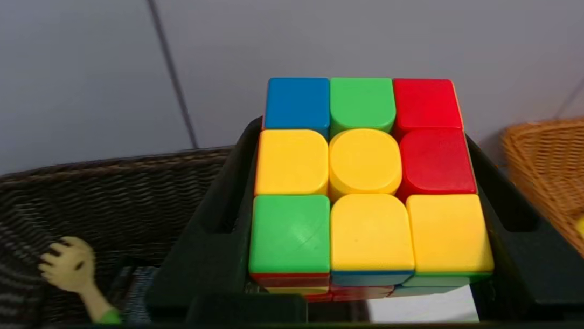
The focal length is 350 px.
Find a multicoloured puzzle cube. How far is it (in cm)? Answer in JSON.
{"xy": [370, 228], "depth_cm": 8.4}
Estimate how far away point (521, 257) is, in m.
0.076
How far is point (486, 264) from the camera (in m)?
0.081
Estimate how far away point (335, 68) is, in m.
0.293
